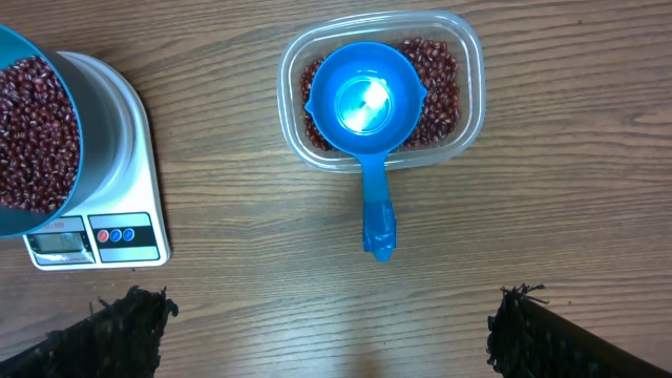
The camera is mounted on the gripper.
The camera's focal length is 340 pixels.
How far across, left or right, is the blue scoop located at (x=368, y=89) from the jaws?
[A] 2.9 cm left
[B] 2.9 cm right
Answer:
[B] 2.9 cm right
To have my jaws aim straight at the bowl located at (x=385, y=26), which way in my camera view: up or down?
[A] down
[B] up
Answer:
[B] up
sideways offset the bowl located at (x=385, y=26) vs gripper
[A] 3.9 cm right
[B] 3.9 cm left
Answer:
[A] 3.9 cm right
Please report the up or down distance, in the wrist camera image, between the gripper's pointing line and the blue scoop located at (x=368, y=89).
[A] 2.5 cm down
[B] 2.5 cm up
Answer:
[B] 2.5 cm up
